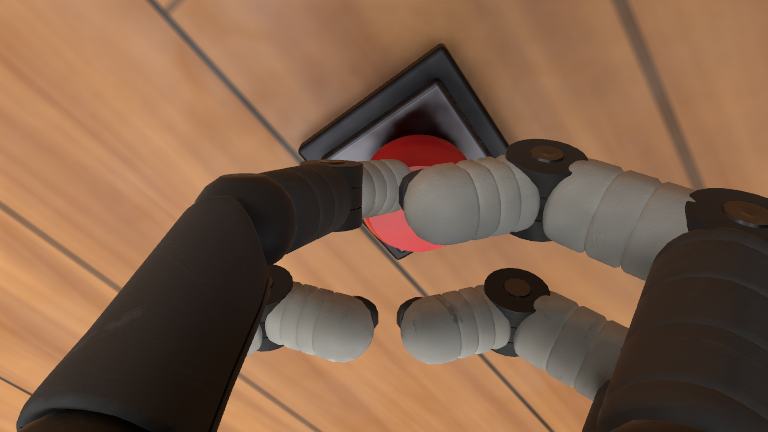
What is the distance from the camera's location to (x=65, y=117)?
18.5 centimetres

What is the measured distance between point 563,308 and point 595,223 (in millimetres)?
32

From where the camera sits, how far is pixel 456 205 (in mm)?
83

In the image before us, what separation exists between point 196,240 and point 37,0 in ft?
0.51

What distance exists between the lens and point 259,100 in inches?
7.00

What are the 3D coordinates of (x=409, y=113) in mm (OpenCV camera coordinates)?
(9, -37, 163)

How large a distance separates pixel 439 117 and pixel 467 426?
0.22 meters

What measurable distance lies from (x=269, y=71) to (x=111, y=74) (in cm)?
6.1

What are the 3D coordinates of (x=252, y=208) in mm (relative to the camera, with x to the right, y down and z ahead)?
(-23, -1, 78)

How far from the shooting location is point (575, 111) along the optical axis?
17.6 centimetres

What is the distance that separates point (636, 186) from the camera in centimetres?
8.0

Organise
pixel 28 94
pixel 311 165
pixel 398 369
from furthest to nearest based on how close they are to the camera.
pixel 398 369 > pixel 28 94 > pixel 311 165

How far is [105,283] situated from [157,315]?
0.718ft

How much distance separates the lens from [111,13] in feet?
0.53

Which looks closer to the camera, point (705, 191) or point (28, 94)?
point (705, 191)

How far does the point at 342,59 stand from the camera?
168 millimetres

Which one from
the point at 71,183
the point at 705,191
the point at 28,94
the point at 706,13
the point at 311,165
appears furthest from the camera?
the point at 71,183

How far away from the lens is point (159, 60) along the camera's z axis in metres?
0.17

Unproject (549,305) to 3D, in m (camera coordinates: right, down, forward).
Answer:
(0.039, 0.021, 0.107)

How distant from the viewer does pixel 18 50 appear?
0.17m

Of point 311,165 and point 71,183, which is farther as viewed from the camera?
point 71,183

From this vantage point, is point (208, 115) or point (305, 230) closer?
point (305, 230)

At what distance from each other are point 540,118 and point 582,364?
107 mm
